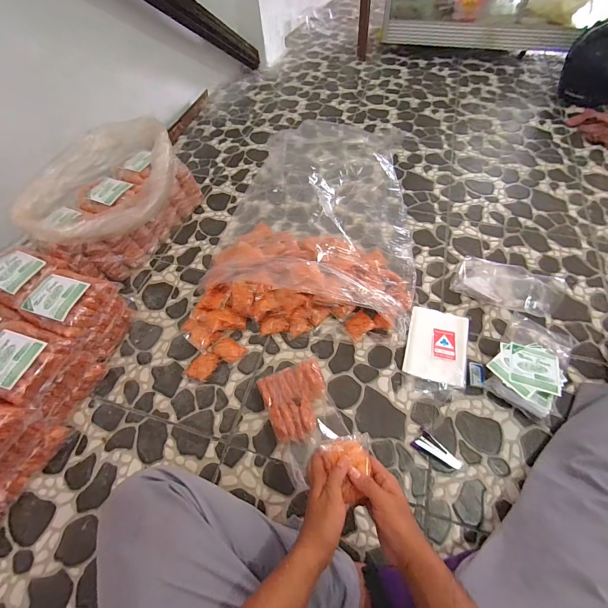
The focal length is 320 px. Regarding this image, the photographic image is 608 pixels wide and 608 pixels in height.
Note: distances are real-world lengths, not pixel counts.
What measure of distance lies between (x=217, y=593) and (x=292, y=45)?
7.239 feet

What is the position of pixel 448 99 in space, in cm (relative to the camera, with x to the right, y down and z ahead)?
(62.0, -88.2, 135.6)

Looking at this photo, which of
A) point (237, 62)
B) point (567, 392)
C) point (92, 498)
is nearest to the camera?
point (92, 498)

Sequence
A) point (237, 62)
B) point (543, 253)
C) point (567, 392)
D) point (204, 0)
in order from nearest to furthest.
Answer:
1. point (567, 392)
2. point (543, 253)
3. point (204, 0)
4. point (237, 62)

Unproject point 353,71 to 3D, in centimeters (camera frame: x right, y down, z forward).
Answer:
(24.7, -116.2, 157.2)

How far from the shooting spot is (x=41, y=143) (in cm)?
100.1

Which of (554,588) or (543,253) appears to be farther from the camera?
(543,253)

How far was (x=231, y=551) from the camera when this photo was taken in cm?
45.4

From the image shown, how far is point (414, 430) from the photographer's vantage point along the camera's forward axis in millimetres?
657

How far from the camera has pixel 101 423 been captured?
2.266 feet

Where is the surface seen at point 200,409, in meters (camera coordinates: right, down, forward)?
(-0.229, 0.233, 0.696)

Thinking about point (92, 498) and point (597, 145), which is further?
point (597, 145)

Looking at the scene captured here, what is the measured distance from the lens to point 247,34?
1.46m

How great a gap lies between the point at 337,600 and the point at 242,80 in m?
1.92

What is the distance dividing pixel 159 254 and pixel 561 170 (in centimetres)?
135.1

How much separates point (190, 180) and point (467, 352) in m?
0.93

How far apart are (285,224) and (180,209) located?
33.6cm

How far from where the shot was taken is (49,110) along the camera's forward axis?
1.01 m

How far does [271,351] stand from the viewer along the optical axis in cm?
76.8

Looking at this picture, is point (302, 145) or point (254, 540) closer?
point (254, 540)

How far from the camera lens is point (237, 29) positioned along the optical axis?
1.42m

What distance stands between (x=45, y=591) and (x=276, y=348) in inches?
22.85

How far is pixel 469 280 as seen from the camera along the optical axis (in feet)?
2.76
